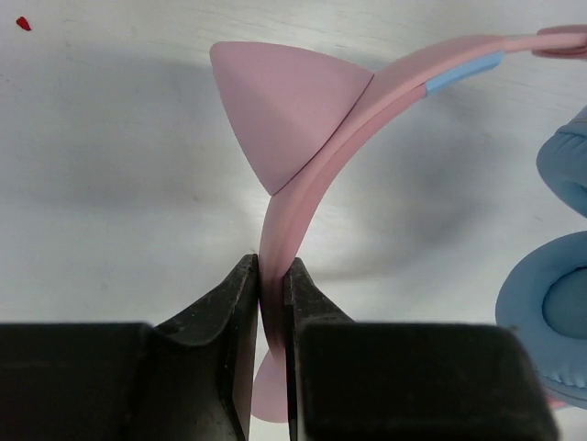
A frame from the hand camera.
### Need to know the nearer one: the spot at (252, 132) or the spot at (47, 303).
spot at (252, 132)

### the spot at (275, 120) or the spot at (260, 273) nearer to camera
spot at (275, 120)

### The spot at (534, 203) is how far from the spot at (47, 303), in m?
0.347

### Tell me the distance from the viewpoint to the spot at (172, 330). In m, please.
0.075

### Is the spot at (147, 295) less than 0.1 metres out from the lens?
Nope

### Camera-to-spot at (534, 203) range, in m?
0.279

